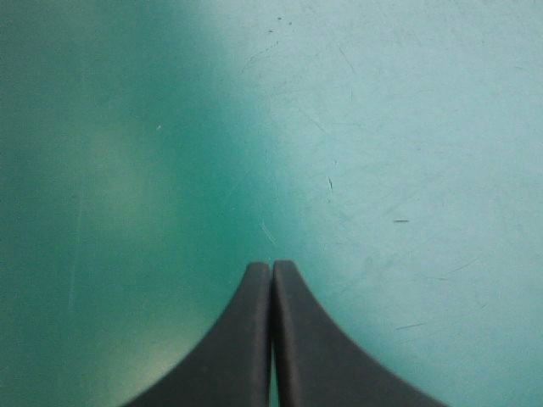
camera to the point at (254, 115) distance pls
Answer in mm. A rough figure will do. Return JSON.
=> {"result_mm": 304}
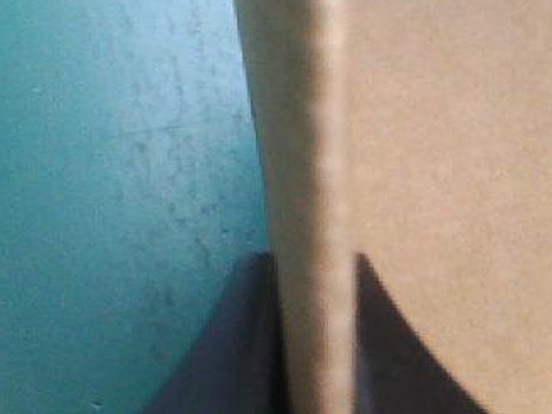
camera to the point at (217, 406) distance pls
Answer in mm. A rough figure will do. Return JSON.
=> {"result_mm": 82}
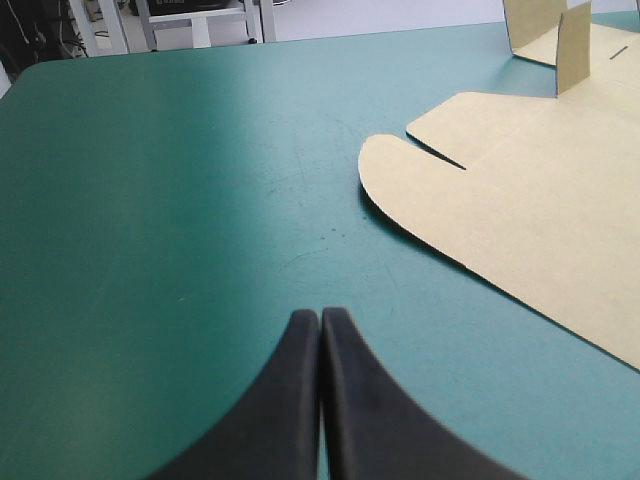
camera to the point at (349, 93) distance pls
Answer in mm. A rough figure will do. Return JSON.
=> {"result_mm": 581}
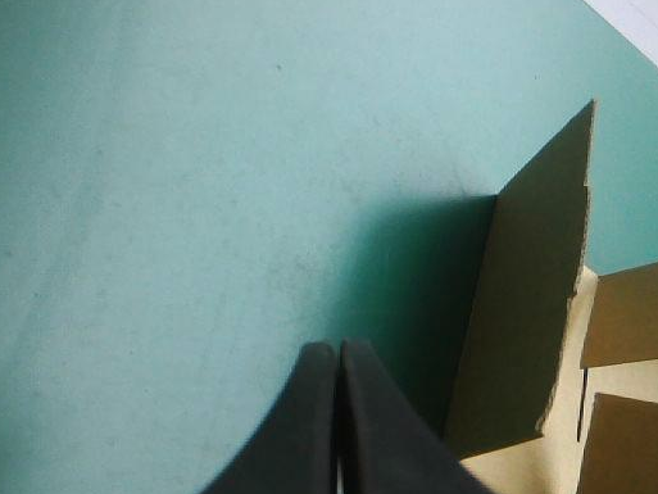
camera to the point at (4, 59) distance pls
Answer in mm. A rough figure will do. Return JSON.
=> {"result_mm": 252}
